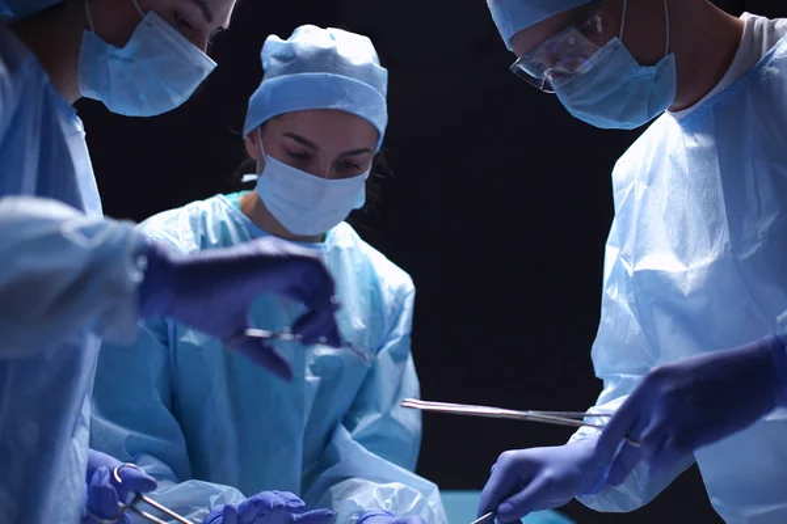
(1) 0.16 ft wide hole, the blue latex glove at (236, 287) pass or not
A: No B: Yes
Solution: A
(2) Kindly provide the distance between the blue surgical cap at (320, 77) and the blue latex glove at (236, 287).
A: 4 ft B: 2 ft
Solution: B
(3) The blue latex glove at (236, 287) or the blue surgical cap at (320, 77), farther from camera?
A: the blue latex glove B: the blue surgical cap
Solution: B
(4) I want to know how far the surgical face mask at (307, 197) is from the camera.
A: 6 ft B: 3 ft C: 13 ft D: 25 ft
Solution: A
